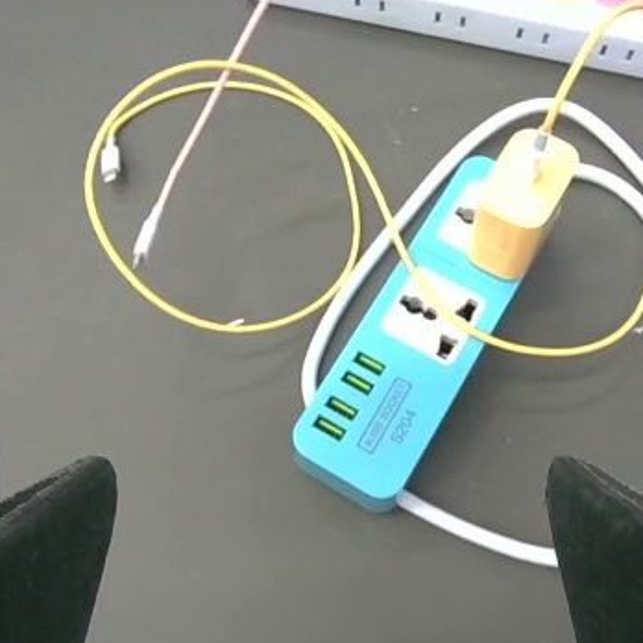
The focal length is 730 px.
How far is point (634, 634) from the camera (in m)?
0.107
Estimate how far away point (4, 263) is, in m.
0.351
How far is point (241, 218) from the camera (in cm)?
35.3
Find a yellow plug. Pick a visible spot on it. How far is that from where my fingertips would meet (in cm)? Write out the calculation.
Where the fingertips would meet: pixel (328, 479), depth ~ 14.9 cm
Yellow plug: pixel (529, 180), depth ~ 26.7 cm
Ahead = object depth - fingertip depth = 26.7 - 14.9 = 11.8 cm
Right of the fingertips ~ 7.1 cm
Down from the fingertips ~ -9.4 cm
Total distance = sqrt(ahead**2 + right**2 + down**2) = sqrt(11.8**2 + 7.1**2 + (-9.4)**2) = 16.7 cm
